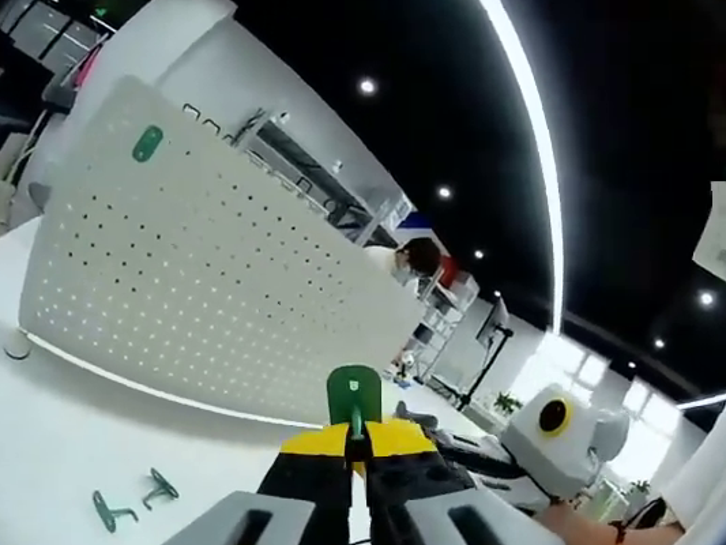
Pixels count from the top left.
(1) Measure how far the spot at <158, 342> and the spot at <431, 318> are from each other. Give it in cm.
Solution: 426 centimetres
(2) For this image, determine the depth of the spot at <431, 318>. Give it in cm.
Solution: 432 centimetres
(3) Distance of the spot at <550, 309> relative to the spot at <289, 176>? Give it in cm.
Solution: 524 centimetres
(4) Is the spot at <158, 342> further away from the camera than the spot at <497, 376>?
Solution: No
